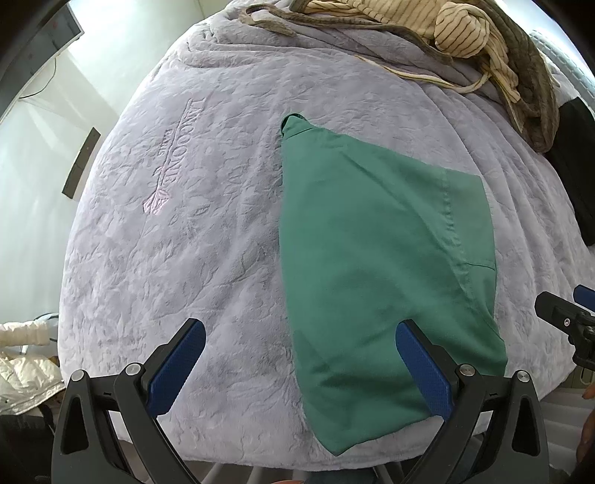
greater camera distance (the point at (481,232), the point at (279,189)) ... The point at (279,189)
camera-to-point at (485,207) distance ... 19 centimetres
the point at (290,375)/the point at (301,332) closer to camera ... The point at (301,332)
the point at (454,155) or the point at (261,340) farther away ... The point at (454,155)
